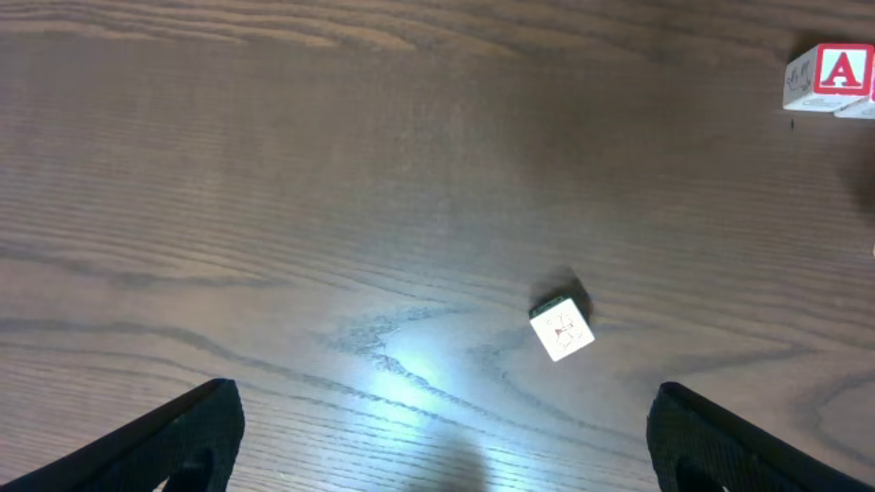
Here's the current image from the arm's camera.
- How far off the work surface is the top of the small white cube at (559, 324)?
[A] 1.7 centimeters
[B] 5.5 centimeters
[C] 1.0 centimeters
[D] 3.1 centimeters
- [D] 3.1 centimeters
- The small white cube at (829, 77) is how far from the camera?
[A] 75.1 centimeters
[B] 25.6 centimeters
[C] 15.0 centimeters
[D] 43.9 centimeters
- [B] 25.6 centimeters
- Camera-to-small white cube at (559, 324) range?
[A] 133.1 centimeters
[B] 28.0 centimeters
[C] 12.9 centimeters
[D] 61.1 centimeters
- [B] 28.0 centimeters
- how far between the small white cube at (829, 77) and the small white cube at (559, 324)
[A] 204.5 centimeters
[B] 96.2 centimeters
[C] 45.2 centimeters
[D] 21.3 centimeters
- [D] 21.3 centimeters
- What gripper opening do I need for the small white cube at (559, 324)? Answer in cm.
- 3.0 centimeters
